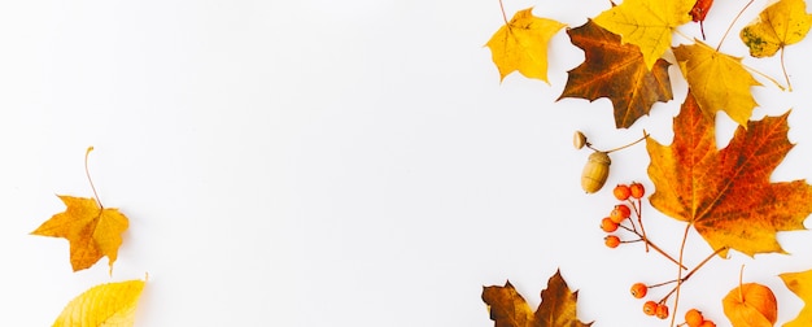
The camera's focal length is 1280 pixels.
Which would need a longer box to fit in, the brown maple leaf at (616,74) or the berry stem at (653,245)? Answer: Setting the brown maple leaf at (616,74) against the berry stem at (653,245), the bigger one is the brown maple leaf.
Give me the direct distance from the autumn leaf at (87,229) to the berry stem at (653,245). A rough figure will do. Answer: Measured point to point, the autumn leaf at (87,229) and the berry stem at (653,245) are 343 mm apart.
What would you say the width of the berry stem at (653,245) is? A rough figure will do. Answer: For the berry stem at (653,245), the width is 2 mm.
From the camera, how far is the brown maple leaf at (616,74)? A rough figure will do. Answer: The brown maple leaf at (616,74) has a depth from the camera of 752 mm.
How long is the acorn at (597,162), measured along its longest visible side? A rough figure will do. Answer: From one end to the other, the acorn at (597,162) is roughly 49 mm.
Could you tell me whether the autumn leaf at (87,229) would fit into a gap 40 mm wide? Answer yes or no. Answer: no
